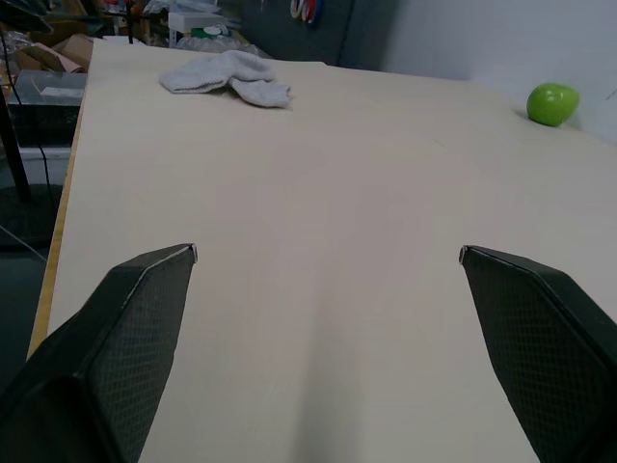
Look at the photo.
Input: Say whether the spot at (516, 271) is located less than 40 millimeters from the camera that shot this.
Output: no
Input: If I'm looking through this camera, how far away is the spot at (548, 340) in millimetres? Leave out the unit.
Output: 67
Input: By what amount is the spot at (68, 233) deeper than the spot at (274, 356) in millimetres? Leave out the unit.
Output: 45
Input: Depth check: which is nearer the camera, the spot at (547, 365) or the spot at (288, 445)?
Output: spot at (547, 365)
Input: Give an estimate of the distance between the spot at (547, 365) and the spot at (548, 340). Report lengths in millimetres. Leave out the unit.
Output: 4
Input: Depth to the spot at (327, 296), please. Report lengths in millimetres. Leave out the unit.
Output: 207
